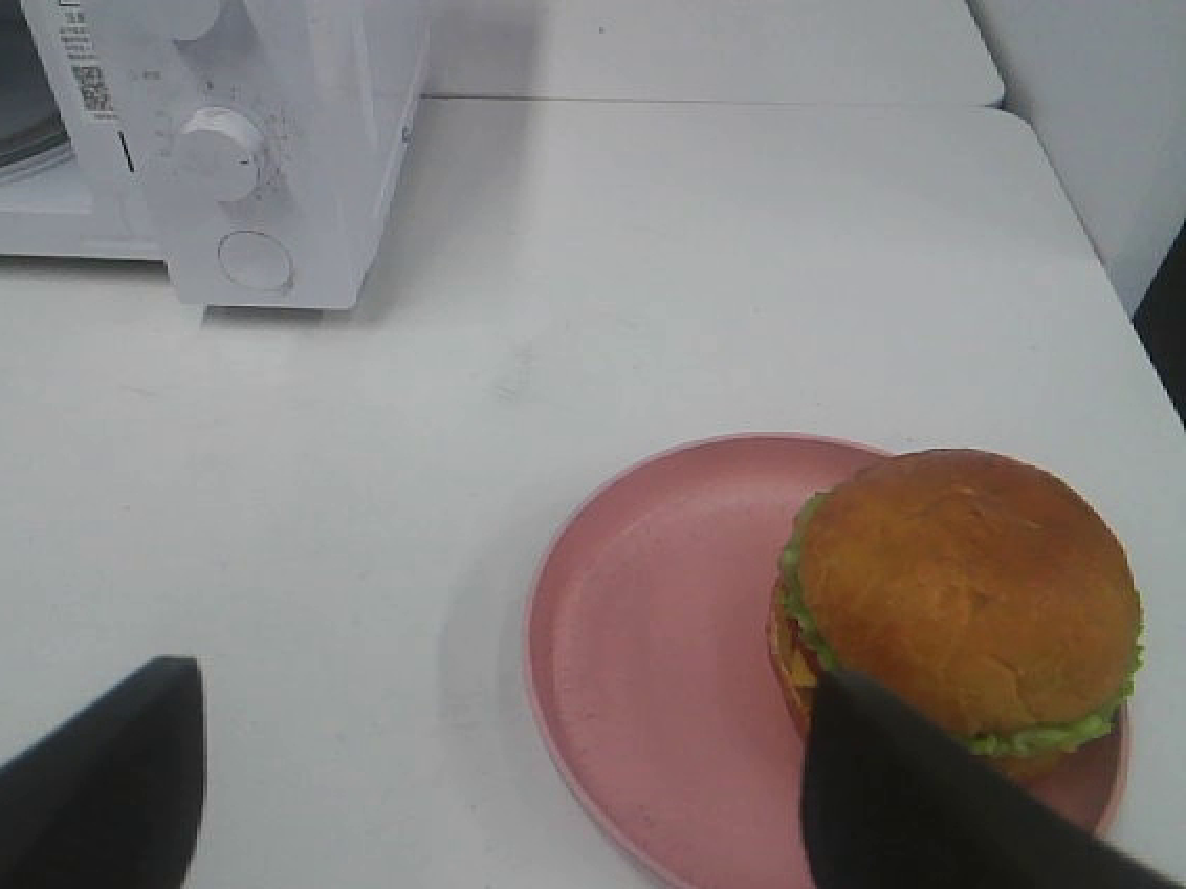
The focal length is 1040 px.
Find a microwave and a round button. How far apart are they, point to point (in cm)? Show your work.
Microwave: at (214, 137), depth ~ 44.6 cm
Round button: at (256, 263), depth ~ 51.2 cm
Gap across the image ~ 4.0 cm
Depth gap = 51.2 - 44.6 = 6.6 cm
Distance = sqrt(gap across the image**2 + depth gap**2) = sqrt(4.0**2 + 6.6**2) = 7.7 cm
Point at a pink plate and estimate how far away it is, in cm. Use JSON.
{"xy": [667, 728], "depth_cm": 36.7}
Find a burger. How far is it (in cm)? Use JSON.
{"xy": [950, 575], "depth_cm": 29.4}
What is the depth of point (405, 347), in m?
0.526
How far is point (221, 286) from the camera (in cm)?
52.4
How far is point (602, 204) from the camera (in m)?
0.603
